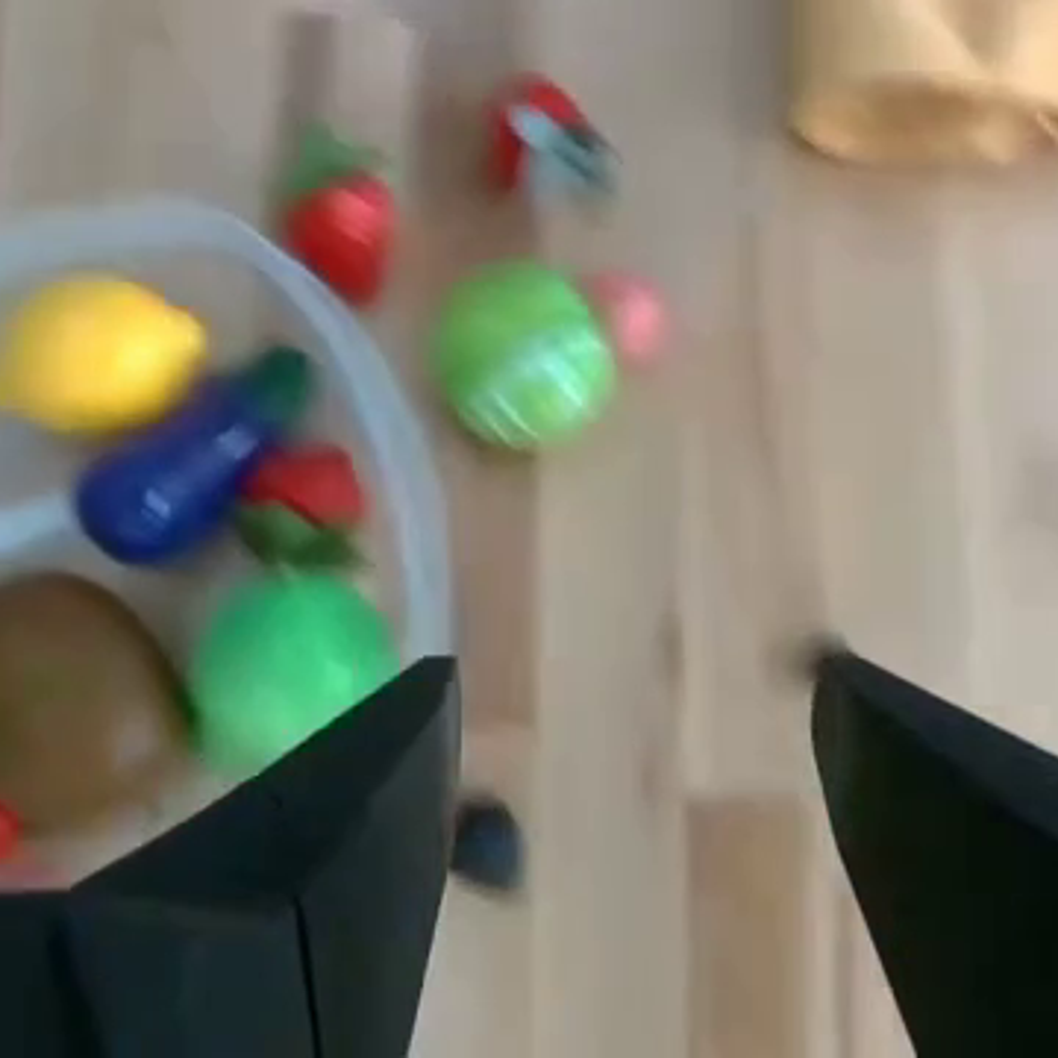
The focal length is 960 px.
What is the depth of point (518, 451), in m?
0.289
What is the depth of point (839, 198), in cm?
31.3
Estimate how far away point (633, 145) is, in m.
0.309
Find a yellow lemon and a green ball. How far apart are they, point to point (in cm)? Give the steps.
Yellow lemon: pixel (83, 351), depth ≈ 24.2 cm
Green ball: pixel (518, 351), depth ≈ 25.4 cm
Gap in the image plane ≈ 11.1 cm
Depth gap = 25.4 - 24.2 = 1.2 cm
Total distance = √(gap in the image plane² + depth gap²) = √(11.1² + 1.2²) = 11.2 cm
